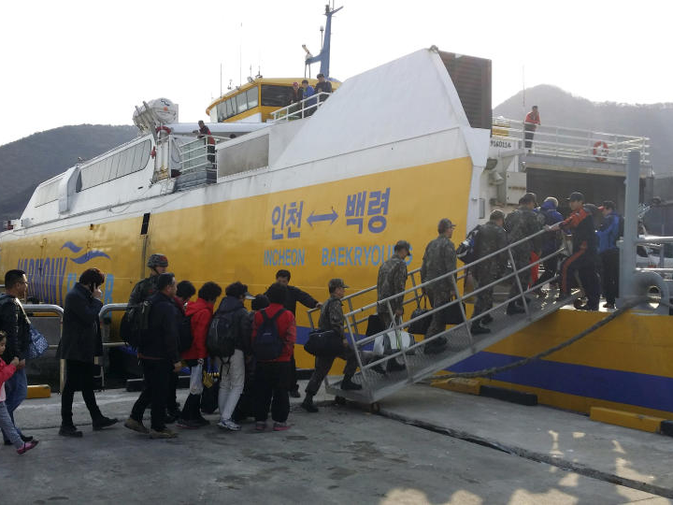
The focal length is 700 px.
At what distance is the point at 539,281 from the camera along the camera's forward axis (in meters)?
8.57

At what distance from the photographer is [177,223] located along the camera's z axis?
49.8 feet

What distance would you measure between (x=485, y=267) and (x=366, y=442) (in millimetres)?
2679

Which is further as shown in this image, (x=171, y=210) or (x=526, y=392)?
(x=171, y=210)

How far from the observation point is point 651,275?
23.4 ft

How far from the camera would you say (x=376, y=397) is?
7376mm

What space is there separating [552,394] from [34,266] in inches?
818

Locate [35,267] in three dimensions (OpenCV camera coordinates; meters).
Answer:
(-10.26, 0.52, 24.15)

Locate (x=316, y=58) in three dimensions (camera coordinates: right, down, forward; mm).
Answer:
(-561, -5452, 19643)

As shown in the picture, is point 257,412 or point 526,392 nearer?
point 257,412

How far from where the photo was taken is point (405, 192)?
31.3 ft

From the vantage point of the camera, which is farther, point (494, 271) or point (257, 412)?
point (494, 271)

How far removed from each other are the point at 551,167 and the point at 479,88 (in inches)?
71.5

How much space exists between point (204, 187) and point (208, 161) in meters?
0.59

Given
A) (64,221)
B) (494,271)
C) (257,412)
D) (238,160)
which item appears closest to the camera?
(257,412)

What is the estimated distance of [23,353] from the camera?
6022mm

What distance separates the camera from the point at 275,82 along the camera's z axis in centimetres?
1893

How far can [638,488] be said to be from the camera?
16.3ft

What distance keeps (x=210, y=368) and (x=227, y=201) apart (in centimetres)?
682

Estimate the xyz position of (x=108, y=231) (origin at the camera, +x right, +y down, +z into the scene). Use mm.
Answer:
(-5967, -552, 18542)

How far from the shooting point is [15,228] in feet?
93.8

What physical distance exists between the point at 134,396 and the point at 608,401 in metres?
5.63

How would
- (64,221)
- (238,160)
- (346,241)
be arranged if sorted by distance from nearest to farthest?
(346,241), (238,160), (64,221)
